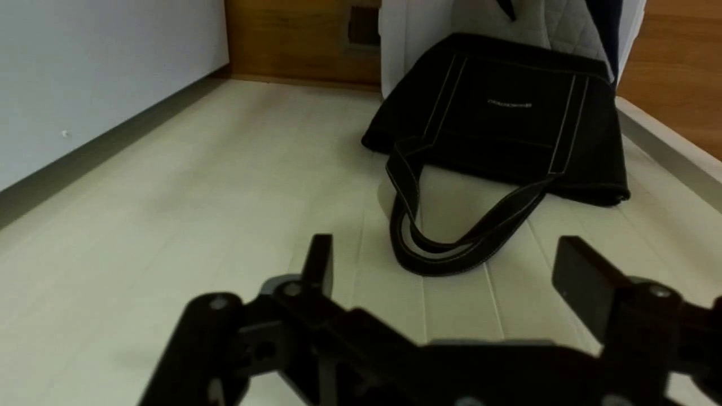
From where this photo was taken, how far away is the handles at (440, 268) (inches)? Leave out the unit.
20.2
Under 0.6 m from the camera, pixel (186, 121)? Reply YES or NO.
NO.
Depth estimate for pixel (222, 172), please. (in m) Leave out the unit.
0.718
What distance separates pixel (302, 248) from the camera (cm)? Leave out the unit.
55.1
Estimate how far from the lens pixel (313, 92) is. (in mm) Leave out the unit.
1136
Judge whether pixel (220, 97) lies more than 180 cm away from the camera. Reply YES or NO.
NO.
